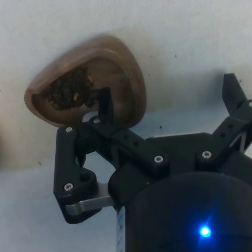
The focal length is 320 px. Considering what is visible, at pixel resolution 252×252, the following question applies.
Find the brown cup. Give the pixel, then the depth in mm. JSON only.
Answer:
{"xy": [94, 78], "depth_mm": 253}

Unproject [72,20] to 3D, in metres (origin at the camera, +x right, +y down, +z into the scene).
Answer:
(-0.038, -0.075, 0.229)

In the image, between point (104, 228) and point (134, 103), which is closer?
point (134, 103)

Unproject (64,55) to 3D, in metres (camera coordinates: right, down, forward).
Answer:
(-0.046, -0.053, 0.241)

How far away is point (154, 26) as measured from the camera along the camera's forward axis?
23.0 centimetres

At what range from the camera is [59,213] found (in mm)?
372

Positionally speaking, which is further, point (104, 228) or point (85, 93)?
point (104, 228)

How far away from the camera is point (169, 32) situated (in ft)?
0.763

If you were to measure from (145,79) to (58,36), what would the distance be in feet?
0.243

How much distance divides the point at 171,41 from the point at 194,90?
0.157 ft

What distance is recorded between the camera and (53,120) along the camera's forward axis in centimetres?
26.6

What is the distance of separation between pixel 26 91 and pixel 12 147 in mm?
84

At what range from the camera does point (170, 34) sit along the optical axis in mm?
234

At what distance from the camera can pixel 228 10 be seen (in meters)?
0.222

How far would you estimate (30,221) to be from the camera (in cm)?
38.3

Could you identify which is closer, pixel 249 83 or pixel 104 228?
pixel 249 83

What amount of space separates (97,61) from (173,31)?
0.198ft

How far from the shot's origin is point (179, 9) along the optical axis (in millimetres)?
222
